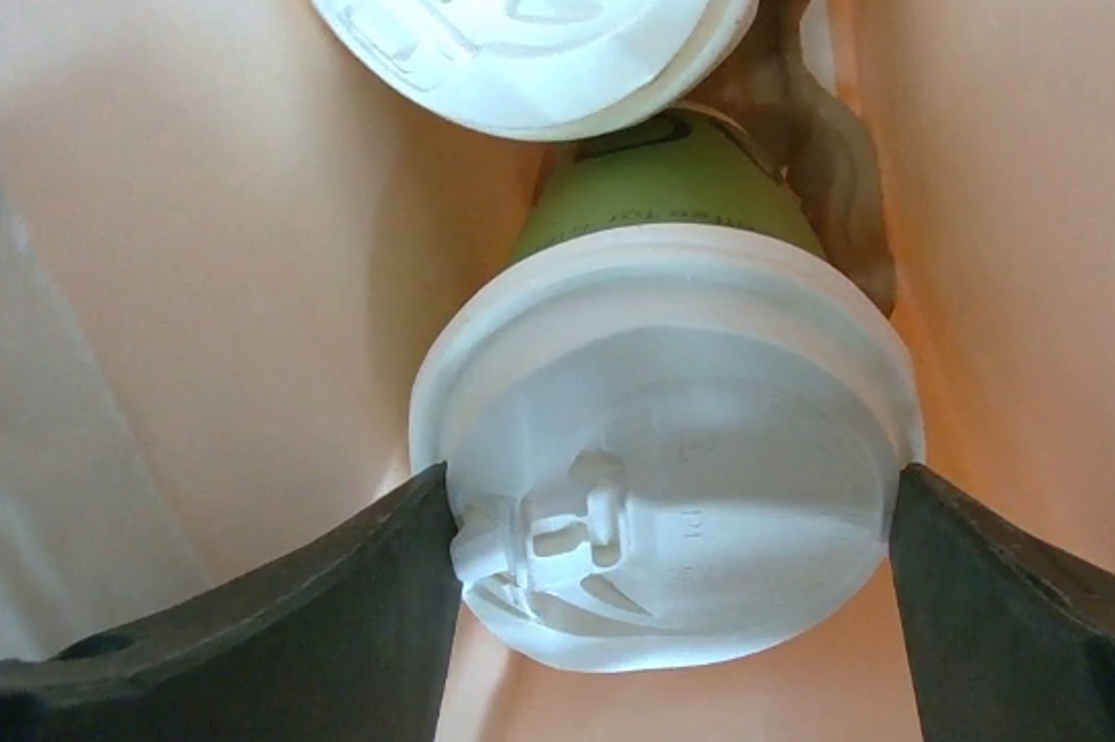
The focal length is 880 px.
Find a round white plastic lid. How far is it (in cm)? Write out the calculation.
Position in the image: (664, 403)
Edges: (460, 522), (906, 355)
Apparent span = √((906 − 460)² + (522 − 355)²) = 476 px
Actual span ≈ 7.3 cm
Depth = focal length × actual span ÷ apparent span = 880 × 7.3 ÷ 476 = 13.5 cm
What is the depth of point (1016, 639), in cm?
9.2
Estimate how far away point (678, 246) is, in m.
0.124
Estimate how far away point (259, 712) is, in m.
0.076
